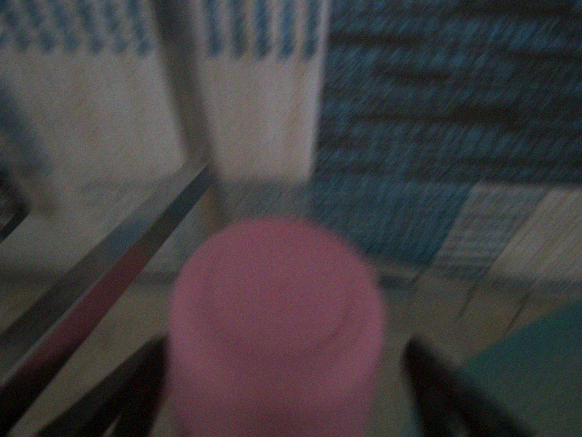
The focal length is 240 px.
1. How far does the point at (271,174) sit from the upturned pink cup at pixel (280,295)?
Around 15.1 cm.
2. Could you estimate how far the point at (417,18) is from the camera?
Around 14.6 cm.
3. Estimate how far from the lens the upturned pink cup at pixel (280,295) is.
Around 6.5 cm.
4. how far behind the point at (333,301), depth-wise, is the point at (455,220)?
Around 17.2 cm.
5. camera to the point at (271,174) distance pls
Around 20.5 cm.
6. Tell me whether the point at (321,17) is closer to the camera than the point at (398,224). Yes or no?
Yes.
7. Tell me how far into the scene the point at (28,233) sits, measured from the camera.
Around 23.1 cm.
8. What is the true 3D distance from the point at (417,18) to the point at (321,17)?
Around 5.7 cm.
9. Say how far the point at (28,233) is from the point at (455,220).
Around 41.0 cm.
